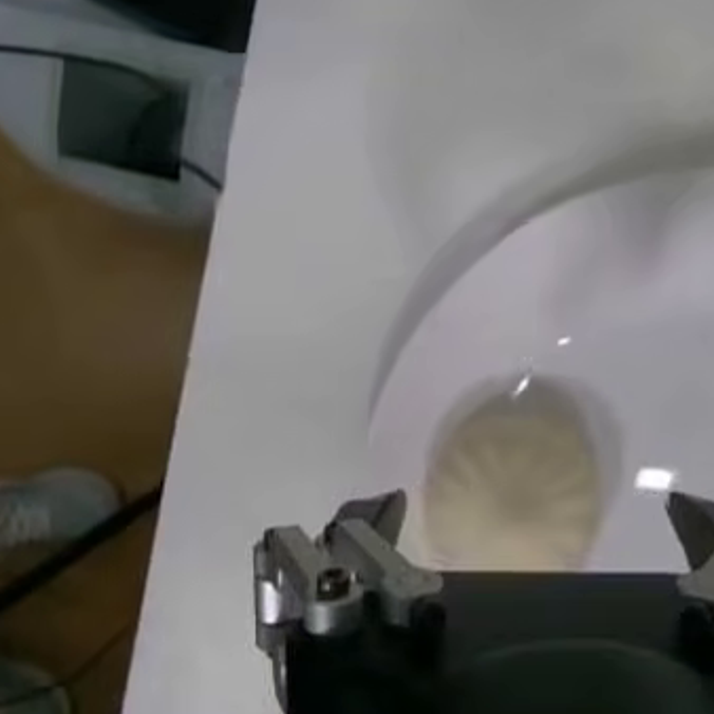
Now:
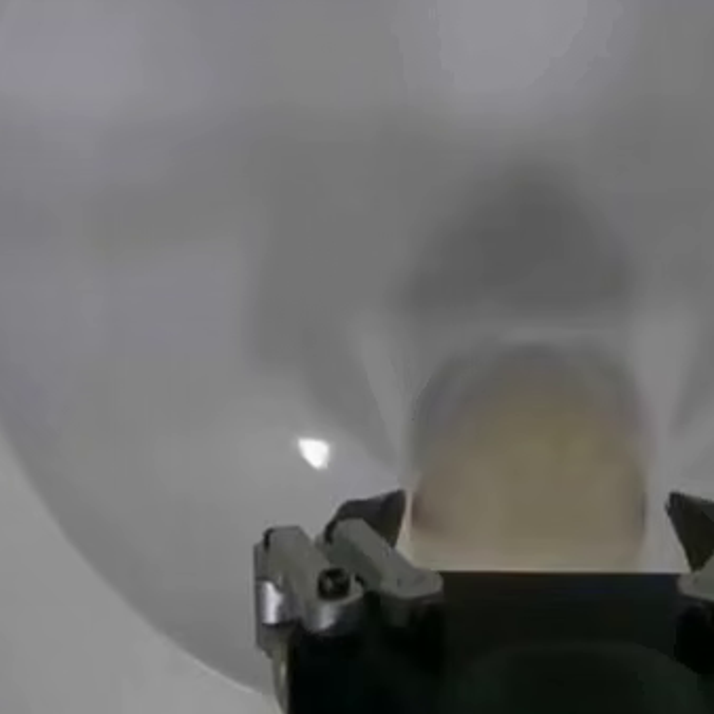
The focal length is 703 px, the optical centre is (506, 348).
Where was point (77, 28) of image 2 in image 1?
[471, 323]
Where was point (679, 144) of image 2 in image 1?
out of view
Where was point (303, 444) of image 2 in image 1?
hidden
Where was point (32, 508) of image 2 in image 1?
hidden
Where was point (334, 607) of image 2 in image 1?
on the gripper
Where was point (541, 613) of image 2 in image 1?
on the gripper
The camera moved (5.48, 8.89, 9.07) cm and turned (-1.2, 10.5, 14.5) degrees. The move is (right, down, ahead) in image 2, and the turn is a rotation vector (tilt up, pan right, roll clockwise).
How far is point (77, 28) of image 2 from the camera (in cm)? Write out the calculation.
Match in image 1: (471, 323)
Lens distortion: small
Without the rotation = (471, 323) rotated by (1.2, -10.5, -14.5) degrees = (333, 334)
Parallax in y = 334 - 28 = 306 px
Pixels from centre = 334 - 348 = -14 px
Depth = (focal length * move down - pixels from centre * move ahead) / parallax = (703 * 8.89 - (-14) * 9.07) / 306 = (6249.67 - (-126.98)) / 306 = 6376.65 / 306 = 20.8 cm
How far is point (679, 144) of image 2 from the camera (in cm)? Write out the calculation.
Match in image 1: out of view, so can't triangulate
Estimated depth ≈ 24.8 cm
